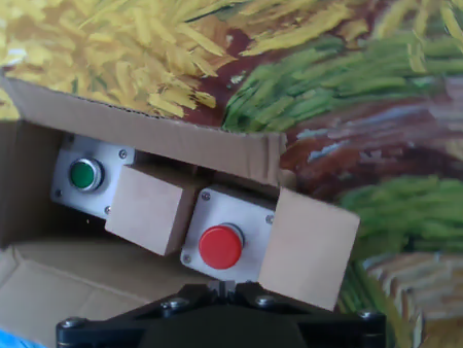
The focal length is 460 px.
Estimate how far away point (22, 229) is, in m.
0.344
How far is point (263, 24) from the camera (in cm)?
42.2
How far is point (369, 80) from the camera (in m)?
0.408
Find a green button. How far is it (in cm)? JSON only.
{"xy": [83, 176], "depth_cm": 34.7}
